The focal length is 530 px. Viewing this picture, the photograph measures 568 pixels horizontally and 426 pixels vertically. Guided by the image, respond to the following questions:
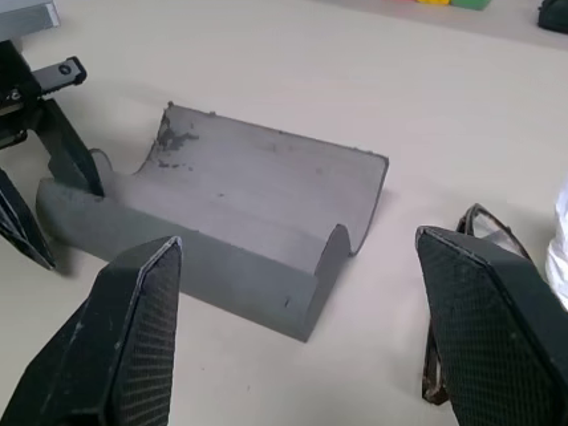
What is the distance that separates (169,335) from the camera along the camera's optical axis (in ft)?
0.28

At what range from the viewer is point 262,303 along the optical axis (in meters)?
0.24

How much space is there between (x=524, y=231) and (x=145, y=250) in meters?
0.28

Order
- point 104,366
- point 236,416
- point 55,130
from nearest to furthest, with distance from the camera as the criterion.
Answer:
point 104,366, point 236,416, point 55,130

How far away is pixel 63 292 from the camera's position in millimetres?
256

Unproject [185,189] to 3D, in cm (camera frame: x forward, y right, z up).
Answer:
(32.0, -6.1, 1.5)

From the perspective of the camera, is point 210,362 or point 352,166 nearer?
point 210,362

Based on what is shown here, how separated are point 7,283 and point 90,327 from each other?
8.88 inches

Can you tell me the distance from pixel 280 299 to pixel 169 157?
148 millimetres

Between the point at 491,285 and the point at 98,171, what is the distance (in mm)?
260

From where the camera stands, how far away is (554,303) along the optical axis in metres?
0.07

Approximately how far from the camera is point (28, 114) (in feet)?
0.88

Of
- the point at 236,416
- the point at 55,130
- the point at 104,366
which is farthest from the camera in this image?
the point at 55,130

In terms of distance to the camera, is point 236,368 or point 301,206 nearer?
point 236,368

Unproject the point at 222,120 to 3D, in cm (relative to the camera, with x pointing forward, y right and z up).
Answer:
(34.0, -4.0, 6.1)

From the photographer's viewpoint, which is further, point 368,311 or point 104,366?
point 368,311

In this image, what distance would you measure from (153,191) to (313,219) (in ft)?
0.32

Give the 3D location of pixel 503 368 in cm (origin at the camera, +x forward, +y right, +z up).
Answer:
(7.0, 2.9, -2.0)

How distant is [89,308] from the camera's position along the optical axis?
2.73 inches

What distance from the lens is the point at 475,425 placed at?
0.260ft

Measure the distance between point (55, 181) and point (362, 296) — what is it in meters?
0.17

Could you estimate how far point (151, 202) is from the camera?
0.30 metres

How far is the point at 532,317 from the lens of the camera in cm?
6.8
